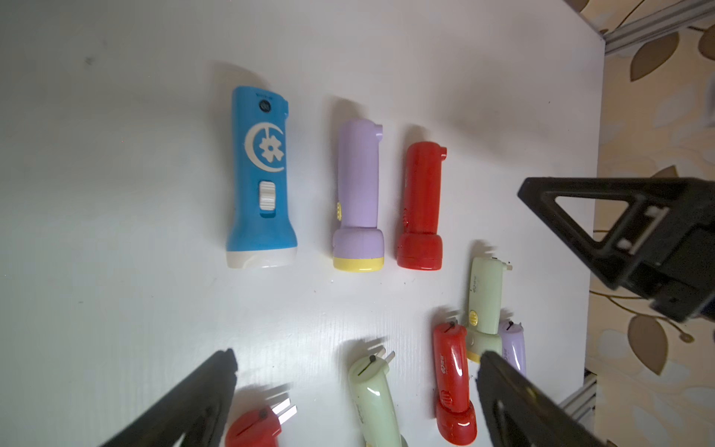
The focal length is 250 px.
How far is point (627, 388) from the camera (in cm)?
55.9
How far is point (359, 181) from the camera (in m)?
0.210
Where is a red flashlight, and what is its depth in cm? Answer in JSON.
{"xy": [420, 241], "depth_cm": 24.4}
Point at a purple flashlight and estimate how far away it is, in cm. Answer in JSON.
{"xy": [358, 241], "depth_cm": 20.5}
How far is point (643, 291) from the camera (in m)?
0.164
